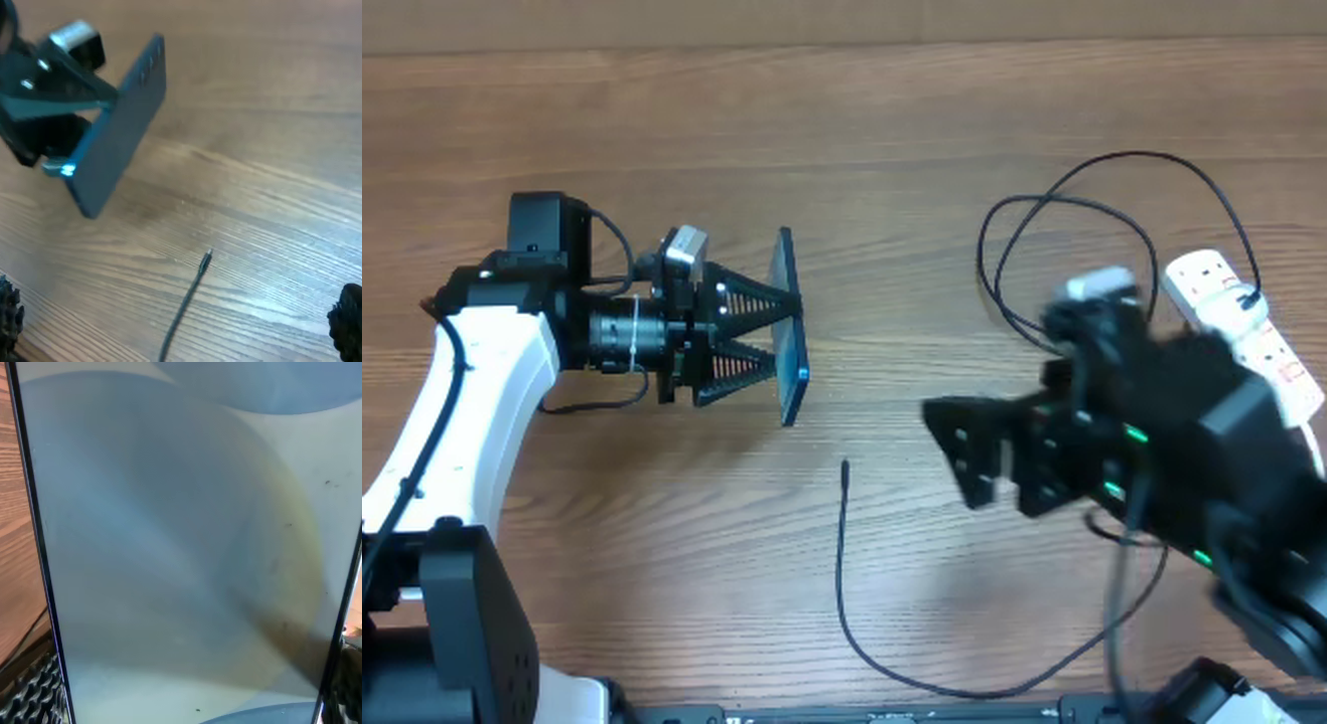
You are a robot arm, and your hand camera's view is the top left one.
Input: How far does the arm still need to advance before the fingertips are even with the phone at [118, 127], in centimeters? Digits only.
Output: 17.1
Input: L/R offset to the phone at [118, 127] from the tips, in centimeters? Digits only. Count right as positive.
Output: -4.9
